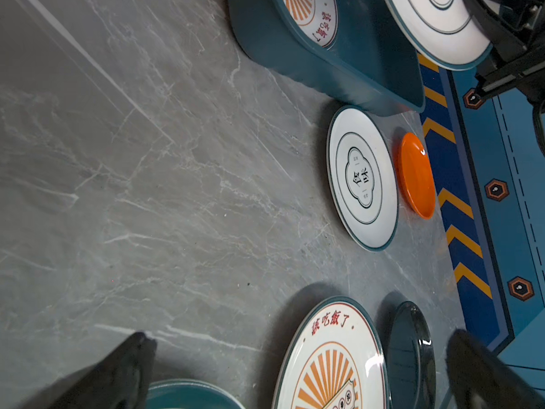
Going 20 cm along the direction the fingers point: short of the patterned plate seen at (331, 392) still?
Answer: No.
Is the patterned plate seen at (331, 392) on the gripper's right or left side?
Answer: Right.
